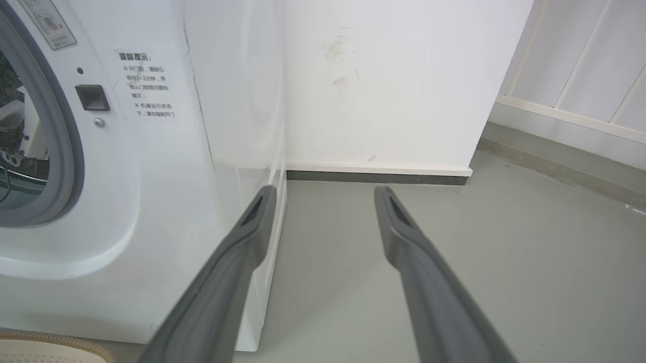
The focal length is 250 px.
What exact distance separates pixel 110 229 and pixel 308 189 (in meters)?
0.656

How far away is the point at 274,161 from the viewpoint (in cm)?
57.1

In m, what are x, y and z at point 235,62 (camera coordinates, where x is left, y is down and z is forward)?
(0.095, -0.130, 0.273)

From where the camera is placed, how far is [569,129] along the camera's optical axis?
45.84 inches

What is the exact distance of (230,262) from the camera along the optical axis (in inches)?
2.93

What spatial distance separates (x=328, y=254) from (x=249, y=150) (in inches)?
16.70

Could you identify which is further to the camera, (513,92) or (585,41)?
(513,92)

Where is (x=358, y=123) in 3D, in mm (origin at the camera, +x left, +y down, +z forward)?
(-124, -186, 831)

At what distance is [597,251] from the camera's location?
2.271ft

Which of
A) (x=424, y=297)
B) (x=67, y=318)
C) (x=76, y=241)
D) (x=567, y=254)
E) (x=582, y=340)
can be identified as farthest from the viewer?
(x=567, y=254)

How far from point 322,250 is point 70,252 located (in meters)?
0.509

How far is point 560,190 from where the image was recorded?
37.22 inches

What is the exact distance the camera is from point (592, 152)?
1.131 metres

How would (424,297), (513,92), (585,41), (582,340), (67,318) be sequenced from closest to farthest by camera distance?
1. (424,297)
2. (67,318)
3. (582,340)
4. (585,41)
5. (513,92)

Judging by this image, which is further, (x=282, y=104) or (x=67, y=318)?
(x=282, y=104)

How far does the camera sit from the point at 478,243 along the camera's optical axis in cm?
71.6

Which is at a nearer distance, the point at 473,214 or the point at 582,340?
the point at 582,340

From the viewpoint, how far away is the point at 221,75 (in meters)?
0.235

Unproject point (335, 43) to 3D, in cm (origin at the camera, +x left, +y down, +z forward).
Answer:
(-4.1, -39.1, 70.9)

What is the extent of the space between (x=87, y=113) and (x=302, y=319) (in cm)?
50.7

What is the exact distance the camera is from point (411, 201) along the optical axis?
86.8 cm

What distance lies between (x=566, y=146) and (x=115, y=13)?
1.654m

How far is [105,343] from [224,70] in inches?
21.74
